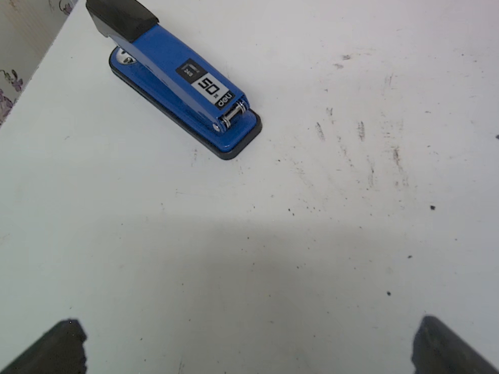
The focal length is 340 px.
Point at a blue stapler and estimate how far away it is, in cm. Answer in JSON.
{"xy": [174, 73], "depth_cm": 20.5}
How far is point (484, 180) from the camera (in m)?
0.18
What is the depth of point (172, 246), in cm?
18.9
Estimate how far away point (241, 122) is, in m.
0.21
